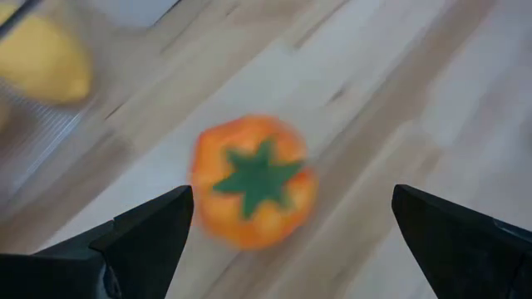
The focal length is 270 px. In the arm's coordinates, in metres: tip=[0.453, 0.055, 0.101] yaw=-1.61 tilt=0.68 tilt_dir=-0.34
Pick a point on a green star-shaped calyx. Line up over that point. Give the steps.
Green star-shaped calyx: pixel (251, 180)
Going straight down, the gripper lands at: (272, 208)
Gap right in the image ≈ -0.012 m
Gap up in the image ≈ 0.014 m
Image right, in the arm's axes = (cos(yaw), sin(yaw)) = (cos(-1.61), sin(-1.61)) = (-0.039, -0.999)
Image up, in the arm's axes = (-sin(yaw), cos(yaw)) = (0.999, -0.039)
Move = gap right · image right + gap up · image up = -0.012 · (-0.039, -0.999) + 0.014 · (0.999, -0.039) = (0.014, 0.011) m
New position = tip + move = (0.453, 0.055) + (0.014, 0.011) = (0.467, 0.066) m
Length of the move = √(0.014² + 0.011²) = 0.018 m
Lined up already (within 0.02 m)? 0.018 < 0.02, so yes
